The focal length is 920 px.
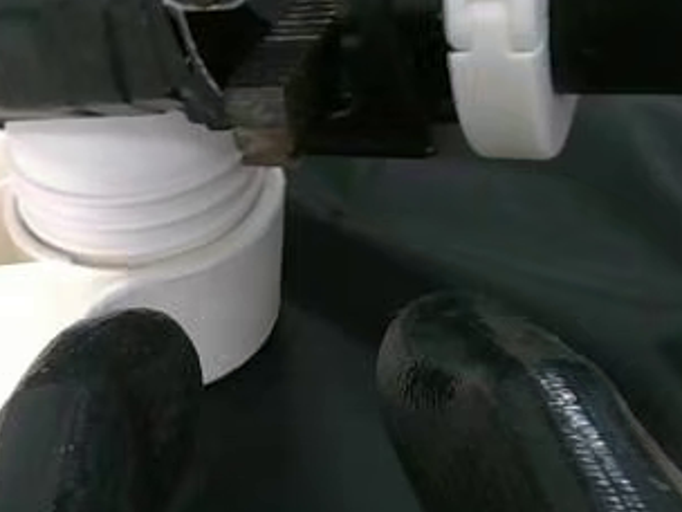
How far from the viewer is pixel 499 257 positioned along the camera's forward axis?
9.12 inches

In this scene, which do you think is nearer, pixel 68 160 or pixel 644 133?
pixel 68 160

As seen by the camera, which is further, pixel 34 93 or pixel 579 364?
pixel 34 93

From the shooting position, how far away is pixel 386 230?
0.235 meters

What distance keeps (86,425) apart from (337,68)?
5.9 centimetres

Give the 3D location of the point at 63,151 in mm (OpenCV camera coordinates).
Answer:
(-45, -17, 146)

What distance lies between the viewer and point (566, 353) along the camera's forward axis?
0.085 m

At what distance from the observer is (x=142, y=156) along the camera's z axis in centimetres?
14.8

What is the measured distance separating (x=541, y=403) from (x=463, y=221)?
168 mm

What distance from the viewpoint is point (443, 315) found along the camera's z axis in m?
0.101

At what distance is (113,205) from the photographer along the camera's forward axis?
153 mm

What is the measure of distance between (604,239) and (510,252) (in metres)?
0.024

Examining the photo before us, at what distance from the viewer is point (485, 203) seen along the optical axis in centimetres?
24.5

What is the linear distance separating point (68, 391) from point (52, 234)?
9.2 centimetres

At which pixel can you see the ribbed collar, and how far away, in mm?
[142,203], 154 mm

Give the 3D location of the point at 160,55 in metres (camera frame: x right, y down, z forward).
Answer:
(-0.023, -0.025, 0.115)

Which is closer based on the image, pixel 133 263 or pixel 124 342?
pixel 124 342

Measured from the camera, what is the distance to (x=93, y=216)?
0.507ft
